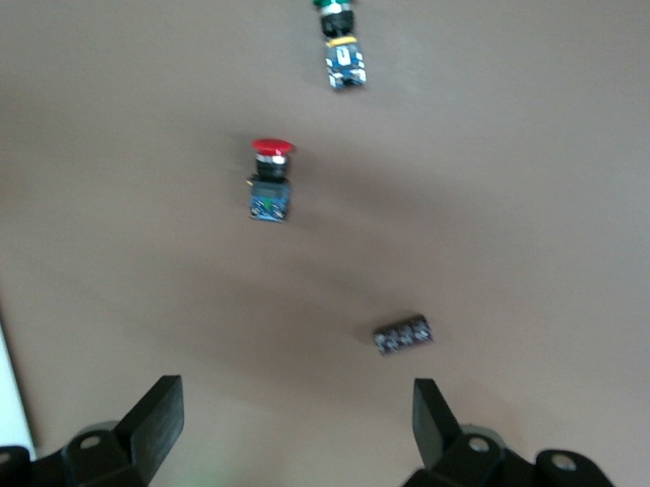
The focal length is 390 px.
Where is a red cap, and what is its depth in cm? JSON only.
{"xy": [265, 146], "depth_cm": 36.9}
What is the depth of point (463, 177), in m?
0.400
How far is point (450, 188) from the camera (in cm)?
40.4
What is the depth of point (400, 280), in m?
0.443
